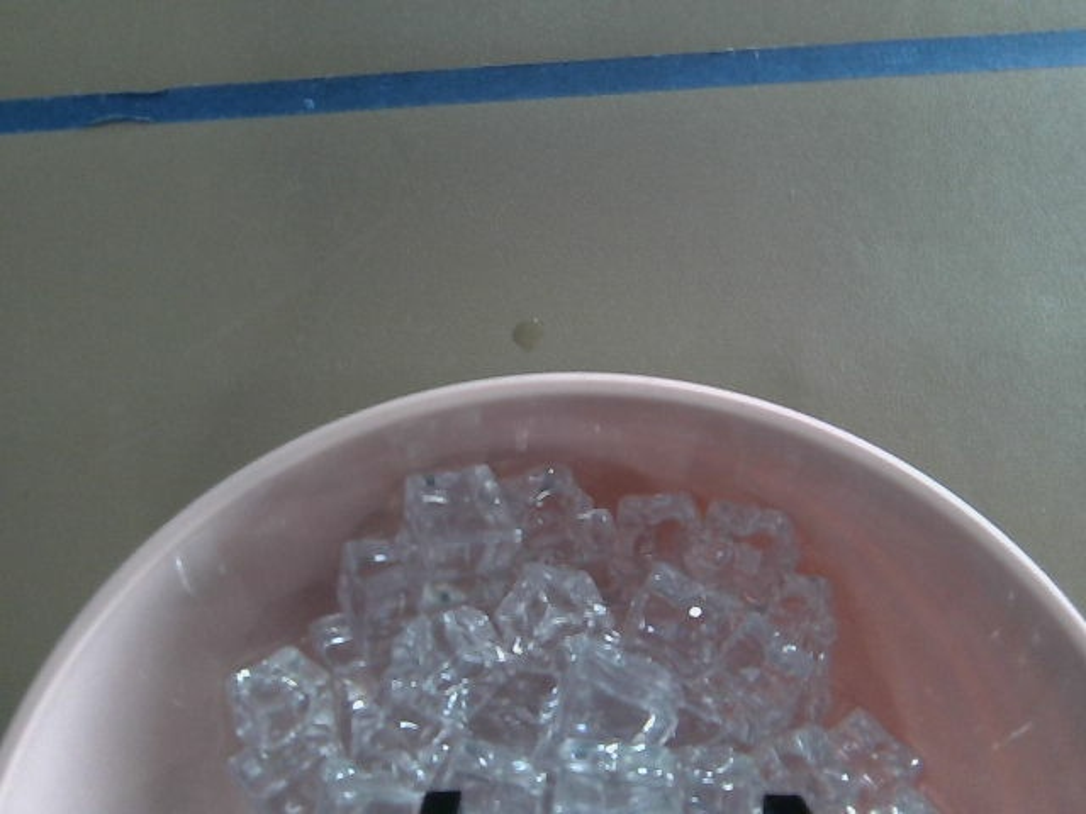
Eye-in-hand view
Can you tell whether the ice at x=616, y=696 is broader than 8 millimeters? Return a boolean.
True
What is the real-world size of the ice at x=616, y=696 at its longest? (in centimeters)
I'd say 2.7 centimeters.
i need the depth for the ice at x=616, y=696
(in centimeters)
I'd say 17.4 centimeters.
